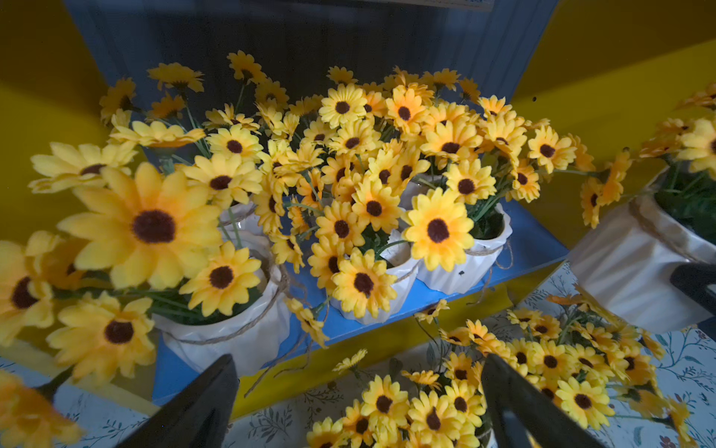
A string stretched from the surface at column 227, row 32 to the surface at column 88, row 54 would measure 21 centimetres.
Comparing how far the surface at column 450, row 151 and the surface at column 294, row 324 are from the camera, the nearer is the surface at column 450, row 151.
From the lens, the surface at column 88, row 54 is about 19 centimetres away.
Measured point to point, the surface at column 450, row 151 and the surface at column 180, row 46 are 40 centimetres apart.
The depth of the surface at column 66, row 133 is 15 centimetres.
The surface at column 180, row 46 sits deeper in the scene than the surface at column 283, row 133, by 9 centimetres.
